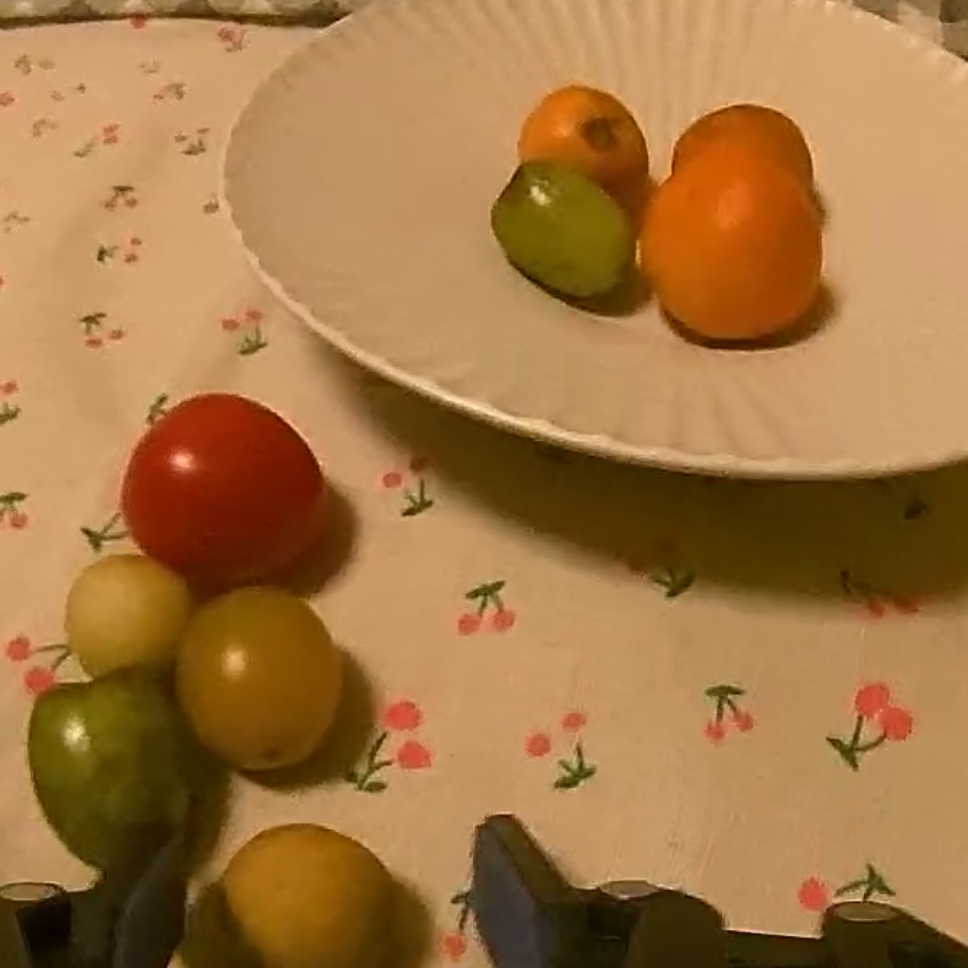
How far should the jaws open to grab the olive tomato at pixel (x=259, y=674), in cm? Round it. About 3 cm across.
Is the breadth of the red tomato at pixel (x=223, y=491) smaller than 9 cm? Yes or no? Yes
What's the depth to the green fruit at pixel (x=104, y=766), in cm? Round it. I'd estimate 17 cm.
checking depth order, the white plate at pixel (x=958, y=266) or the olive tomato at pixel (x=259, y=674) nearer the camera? The olive tomato is nearer.
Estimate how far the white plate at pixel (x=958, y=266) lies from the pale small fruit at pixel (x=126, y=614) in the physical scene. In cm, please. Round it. 20 cm or so.
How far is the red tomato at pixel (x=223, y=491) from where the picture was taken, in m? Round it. It's about 0.20 m away.
